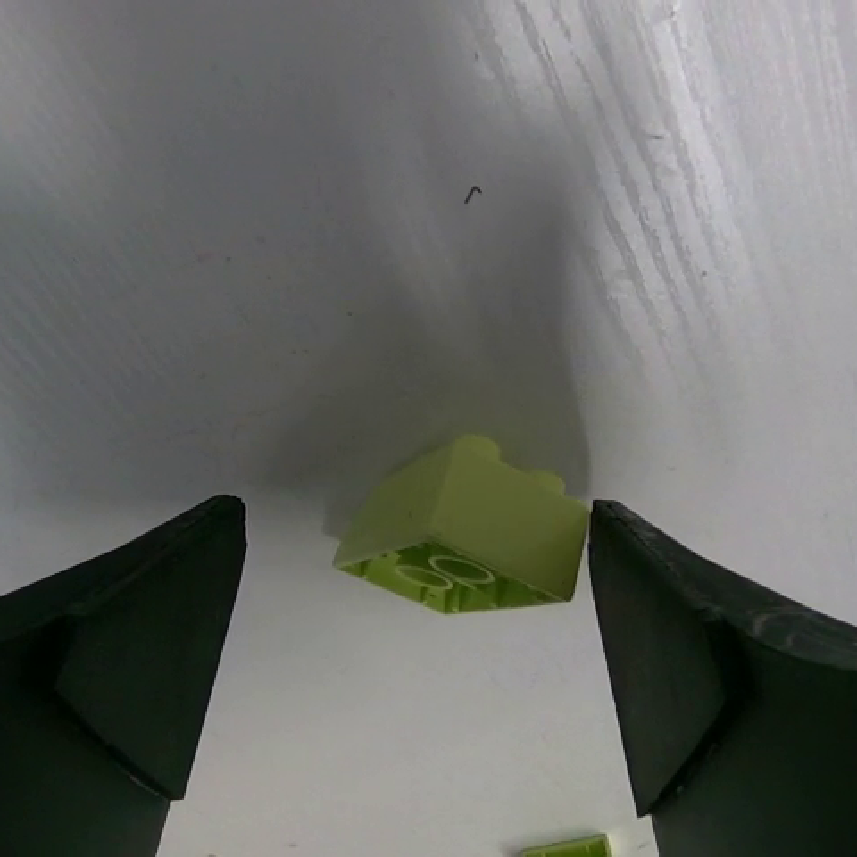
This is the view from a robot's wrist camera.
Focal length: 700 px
Q1. please estimate depth for the lime-green lego at pixel (465,534)
Tell me briefly.
A1. Approximately 12.8 centimetres.

Q2. Width across the lime-green lego at pixel (465,534), please. Tell me briefly.
A2. Close to 4.5 centimetres.

